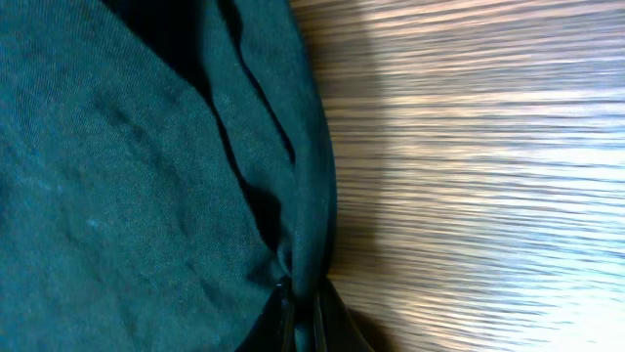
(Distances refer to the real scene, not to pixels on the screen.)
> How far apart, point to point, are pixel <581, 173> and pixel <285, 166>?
0.071 metres
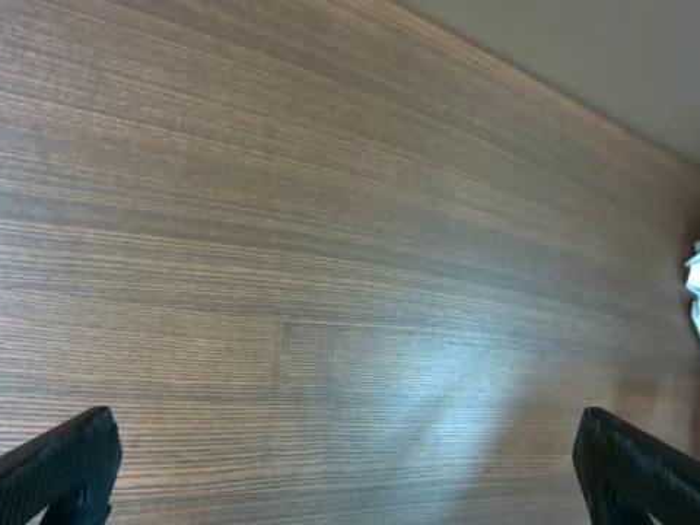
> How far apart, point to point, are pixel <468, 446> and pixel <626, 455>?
0.312 metres
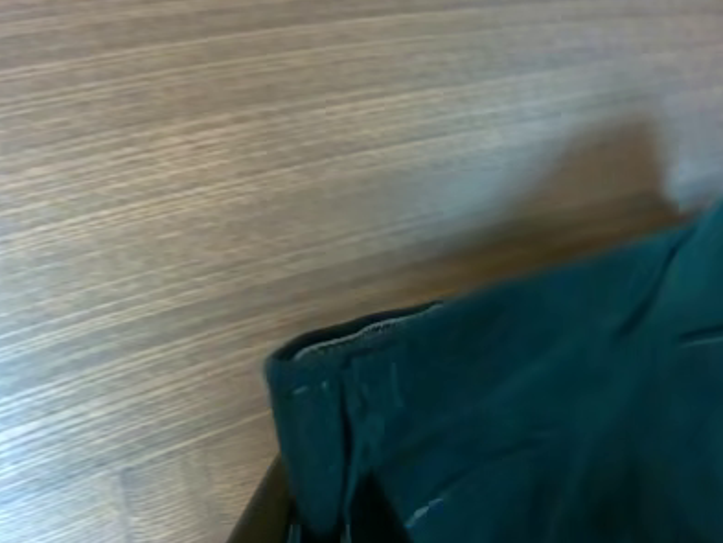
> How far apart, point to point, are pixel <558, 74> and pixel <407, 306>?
0.165 metres
